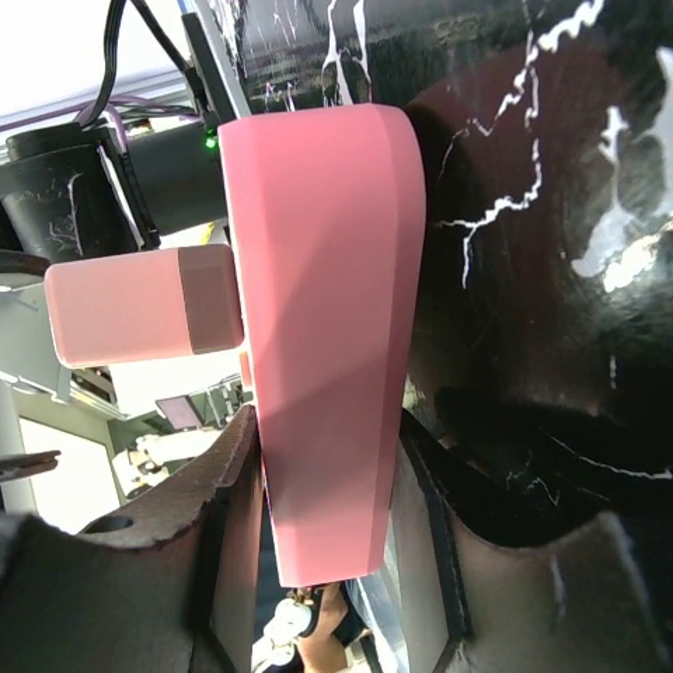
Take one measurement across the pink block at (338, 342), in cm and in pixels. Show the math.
True size ≈ 2.8 cm
Opposite edges: (251, 355), (410, 333)
Size in pixels = √((410 - 251)² + (355 - 333)²) = 161 px
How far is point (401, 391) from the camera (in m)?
0.110
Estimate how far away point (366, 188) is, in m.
0.081
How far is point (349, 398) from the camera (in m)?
0.107
